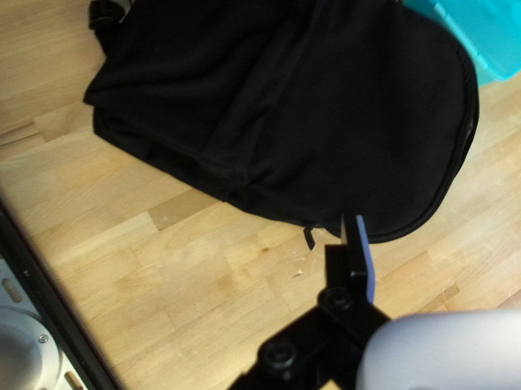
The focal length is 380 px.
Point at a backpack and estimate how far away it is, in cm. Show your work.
Pixel: (296, 102)
Endpoints: (93, 121), (477, 121)
Size in the image = 477 - 93 = 384 px
Physical size ≈ 41.7 cm
Depth = focal length · physical size / size in the image = 380 · 41.7 / 384 = 41.3 cm
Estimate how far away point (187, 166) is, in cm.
42.6
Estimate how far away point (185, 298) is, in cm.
45.5
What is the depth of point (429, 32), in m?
0.423
